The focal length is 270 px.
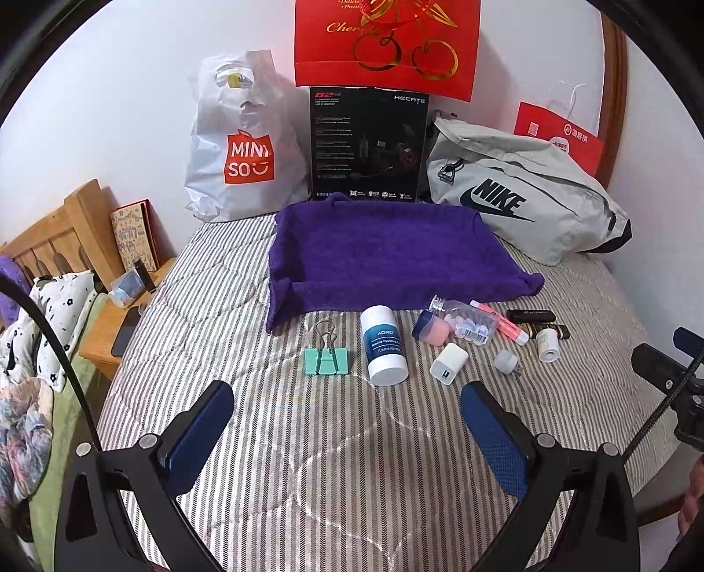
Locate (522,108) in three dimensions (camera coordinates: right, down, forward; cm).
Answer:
(39.4, -44.4, 38.9)

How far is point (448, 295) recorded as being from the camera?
12.18 inches

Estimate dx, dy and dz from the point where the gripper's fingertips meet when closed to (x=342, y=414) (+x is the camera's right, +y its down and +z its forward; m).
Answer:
(-0.004, 0.063, 0.098)

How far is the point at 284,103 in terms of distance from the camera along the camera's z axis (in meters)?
0.339

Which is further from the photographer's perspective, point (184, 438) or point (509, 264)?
point (509, 264)

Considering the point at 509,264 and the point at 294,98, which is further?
the point at 294,98

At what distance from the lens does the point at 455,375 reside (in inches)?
9.28

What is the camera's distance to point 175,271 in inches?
14.70

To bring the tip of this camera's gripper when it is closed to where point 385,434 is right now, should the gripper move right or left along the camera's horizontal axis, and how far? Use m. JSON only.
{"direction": "right", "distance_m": 0.033}

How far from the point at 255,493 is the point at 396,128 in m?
0.554

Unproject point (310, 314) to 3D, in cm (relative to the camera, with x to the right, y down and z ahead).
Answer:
(-4.3, 1.1, 31.5)

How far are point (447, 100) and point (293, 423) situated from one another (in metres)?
0.628

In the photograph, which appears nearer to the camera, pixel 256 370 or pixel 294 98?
pixel 256 370

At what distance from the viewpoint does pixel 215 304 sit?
0.325 m

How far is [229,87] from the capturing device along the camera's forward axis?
0.866 feet

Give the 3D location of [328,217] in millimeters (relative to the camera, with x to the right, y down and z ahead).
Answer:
(-31, -147, 436)

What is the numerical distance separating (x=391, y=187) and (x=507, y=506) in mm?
538

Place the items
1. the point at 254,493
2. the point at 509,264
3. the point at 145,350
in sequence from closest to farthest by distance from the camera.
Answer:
the point at 254,493 < the point at 145,350 < the point at 509,264

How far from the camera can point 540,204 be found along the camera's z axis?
34.5 cm

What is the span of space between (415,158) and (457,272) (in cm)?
24.9

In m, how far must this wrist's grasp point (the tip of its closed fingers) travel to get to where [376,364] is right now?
0.111

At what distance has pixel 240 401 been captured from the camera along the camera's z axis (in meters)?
0.235

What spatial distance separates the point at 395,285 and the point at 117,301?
71.6 cm

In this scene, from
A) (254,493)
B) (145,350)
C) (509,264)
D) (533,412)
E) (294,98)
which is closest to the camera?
(254,493)

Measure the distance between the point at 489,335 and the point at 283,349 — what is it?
0.737 ft

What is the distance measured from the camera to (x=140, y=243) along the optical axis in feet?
1.992

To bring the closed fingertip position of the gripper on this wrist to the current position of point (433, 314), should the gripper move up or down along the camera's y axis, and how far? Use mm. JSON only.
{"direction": "up", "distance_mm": 25}
